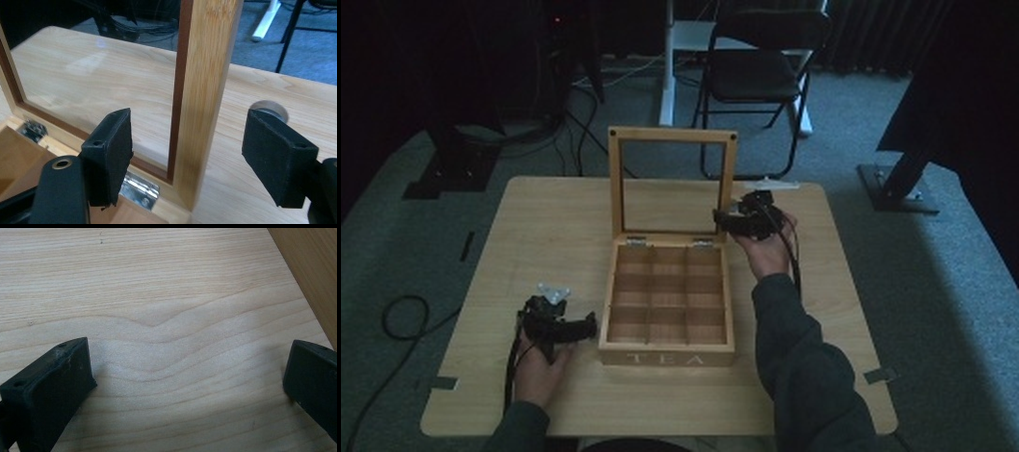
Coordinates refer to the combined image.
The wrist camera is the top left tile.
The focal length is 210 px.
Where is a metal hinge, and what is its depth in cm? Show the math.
Location: (141, 189)
Edges: (134, 201), (145, 179)
Span in pixels = √((145 − 134)² + (201 − 179)²) = 25 px
Physical span ≈ 1.9 cm
Distance = focal length × physical span ÷ span in pixels = 210 × 1.9 ÷ 25 = 16.0 cm
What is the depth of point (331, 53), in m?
1.18
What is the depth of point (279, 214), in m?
0.21
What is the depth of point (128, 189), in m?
0.17
